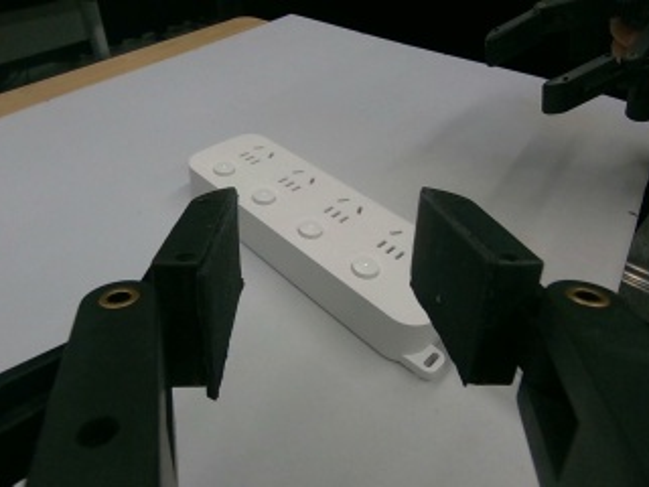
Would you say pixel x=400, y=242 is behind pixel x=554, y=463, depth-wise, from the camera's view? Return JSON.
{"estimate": true}

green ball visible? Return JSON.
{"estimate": false}

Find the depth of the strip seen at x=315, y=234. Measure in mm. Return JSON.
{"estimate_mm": 257}

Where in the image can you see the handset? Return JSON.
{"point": null}

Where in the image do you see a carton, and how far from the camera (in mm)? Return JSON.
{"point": null, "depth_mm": null}

